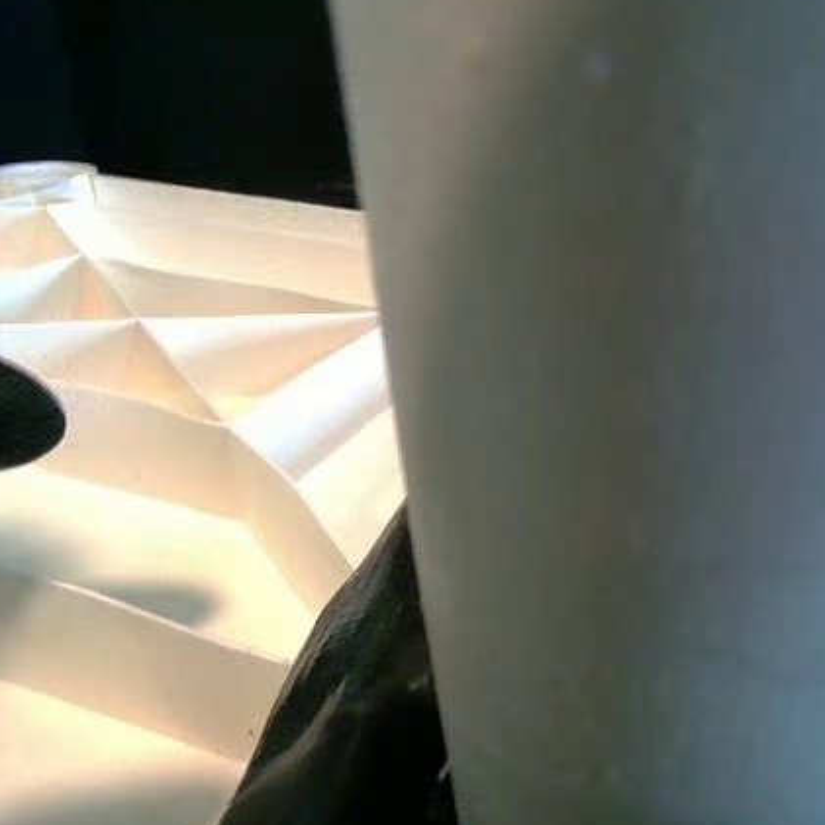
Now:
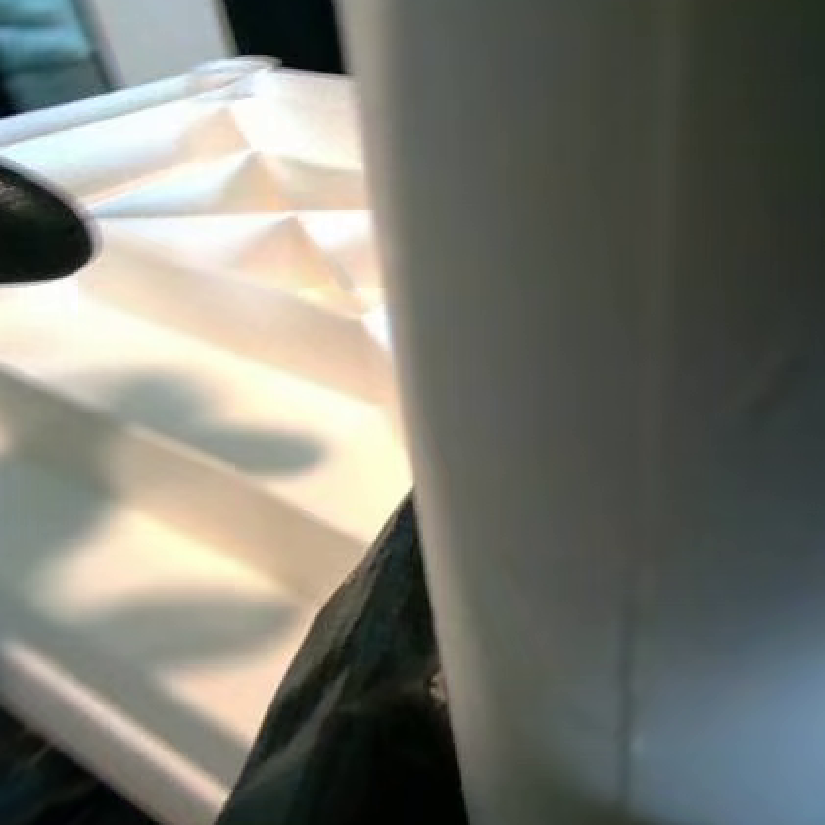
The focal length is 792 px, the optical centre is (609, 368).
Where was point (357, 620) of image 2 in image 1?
on the gripper
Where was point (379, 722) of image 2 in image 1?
on the gripper
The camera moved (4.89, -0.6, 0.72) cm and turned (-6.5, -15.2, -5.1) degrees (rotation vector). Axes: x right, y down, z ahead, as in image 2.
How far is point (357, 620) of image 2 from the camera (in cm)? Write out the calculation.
In image 1: it moves with the camera, so can't triangulate
Estimated depth ≈ 6.3 cm
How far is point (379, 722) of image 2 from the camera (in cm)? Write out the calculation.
In image 1: it moves with the camera, so can't triangulate
Estimated depth ≈ 5.9 cm
